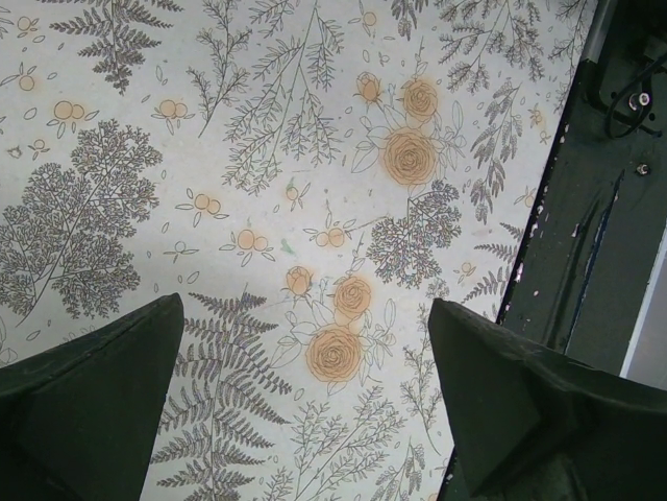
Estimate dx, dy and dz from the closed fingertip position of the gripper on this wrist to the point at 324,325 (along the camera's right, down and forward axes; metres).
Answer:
(0.003, 0.031, 0.158)

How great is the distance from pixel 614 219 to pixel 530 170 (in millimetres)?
85

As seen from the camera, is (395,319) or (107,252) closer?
(107,252)

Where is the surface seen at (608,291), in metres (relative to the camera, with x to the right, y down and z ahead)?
(0.221, 0.033, 0.369)

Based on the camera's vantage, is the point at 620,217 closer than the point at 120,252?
No

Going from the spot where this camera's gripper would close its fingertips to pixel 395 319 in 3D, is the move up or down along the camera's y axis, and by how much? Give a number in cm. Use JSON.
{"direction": "down", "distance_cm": 2.9}

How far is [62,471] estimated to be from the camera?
0.076 m

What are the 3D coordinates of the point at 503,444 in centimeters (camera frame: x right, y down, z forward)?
(3.6, 4.1, 9.5)

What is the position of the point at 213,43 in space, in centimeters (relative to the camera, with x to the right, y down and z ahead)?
(-7.7, -13.1, 28.1)

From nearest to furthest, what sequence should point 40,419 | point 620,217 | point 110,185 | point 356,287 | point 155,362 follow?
point 40,419 < point 155,362 < point 110,185 < point 356,287 < point 620,217

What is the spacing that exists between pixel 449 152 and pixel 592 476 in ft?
0.940

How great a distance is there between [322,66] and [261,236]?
0.398ft

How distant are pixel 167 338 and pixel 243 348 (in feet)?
0.538

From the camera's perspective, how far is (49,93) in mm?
255

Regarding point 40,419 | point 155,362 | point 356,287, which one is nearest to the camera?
point 40,419

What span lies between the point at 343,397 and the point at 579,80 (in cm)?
30.3

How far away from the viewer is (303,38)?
0.297 meters

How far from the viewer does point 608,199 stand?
1.204 feet

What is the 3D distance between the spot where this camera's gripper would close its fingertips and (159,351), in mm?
47

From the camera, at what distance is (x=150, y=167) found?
0.893 ft

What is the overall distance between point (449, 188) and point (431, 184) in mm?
14

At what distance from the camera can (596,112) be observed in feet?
1.189

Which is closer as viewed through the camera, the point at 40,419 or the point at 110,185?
the point at 40,419

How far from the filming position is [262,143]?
291 millimetres

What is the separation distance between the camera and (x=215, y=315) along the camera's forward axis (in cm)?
28.5

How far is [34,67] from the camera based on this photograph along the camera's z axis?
0.253 metres

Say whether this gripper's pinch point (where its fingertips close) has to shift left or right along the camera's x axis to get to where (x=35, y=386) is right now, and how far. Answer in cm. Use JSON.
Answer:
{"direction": "left", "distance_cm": 4.1}
